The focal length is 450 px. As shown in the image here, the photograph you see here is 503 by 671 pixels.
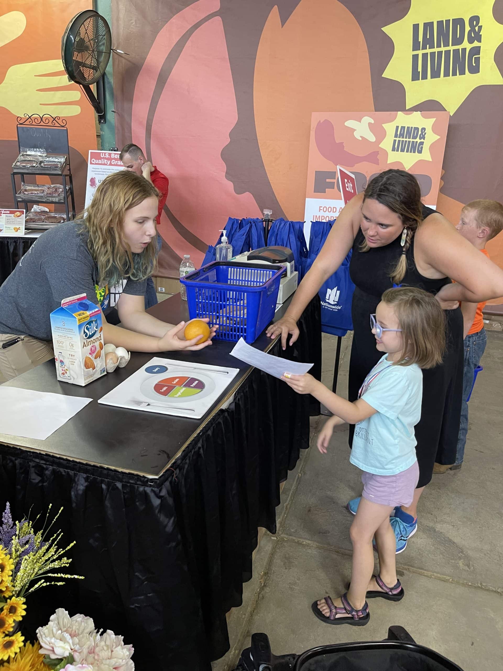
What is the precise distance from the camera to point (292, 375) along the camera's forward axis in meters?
1.27

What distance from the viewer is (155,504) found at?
982 millimetres

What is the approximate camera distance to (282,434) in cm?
207

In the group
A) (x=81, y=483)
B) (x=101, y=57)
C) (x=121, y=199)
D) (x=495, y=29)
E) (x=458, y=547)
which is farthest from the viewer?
(x=101, y=57)

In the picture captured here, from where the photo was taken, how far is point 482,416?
9.97 ft

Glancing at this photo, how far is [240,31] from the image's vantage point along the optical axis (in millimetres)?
4680

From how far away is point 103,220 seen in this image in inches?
59.7

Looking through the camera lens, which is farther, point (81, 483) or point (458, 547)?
point (458, 547)

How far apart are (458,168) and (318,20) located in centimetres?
197

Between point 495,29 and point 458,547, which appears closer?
point 458,547

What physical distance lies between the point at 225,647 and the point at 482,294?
1.34 metres

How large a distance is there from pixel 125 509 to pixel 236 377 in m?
0.56

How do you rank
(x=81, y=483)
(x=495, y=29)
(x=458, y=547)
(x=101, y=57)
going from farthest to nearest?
(x=101, y=57)
(x=495, y=29)
(x=458, y=547)
(x=81, y=483)

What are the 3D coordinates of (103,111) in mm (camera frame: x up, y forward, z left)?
(2646, 5359, 1749)

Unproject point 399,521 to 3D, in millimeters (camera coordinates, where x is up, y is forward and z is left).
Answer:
(-793, 1938, -630)

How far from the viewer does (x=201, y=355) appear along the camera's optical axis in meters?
1.62

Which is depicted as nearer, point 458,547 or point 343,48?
point 458,547

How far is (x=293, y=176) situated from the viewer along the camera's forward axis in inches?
192

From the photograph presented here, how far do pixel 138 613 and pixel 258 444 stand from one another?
2.32 ft

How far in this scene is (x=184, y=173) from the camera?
5.28 m

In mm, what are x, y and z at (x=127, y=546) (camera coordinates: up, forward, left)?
(-485, 1044, 284)

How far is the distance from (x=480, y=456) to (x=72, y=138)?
5510mm

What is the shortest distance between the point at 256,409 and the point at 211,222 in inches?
161
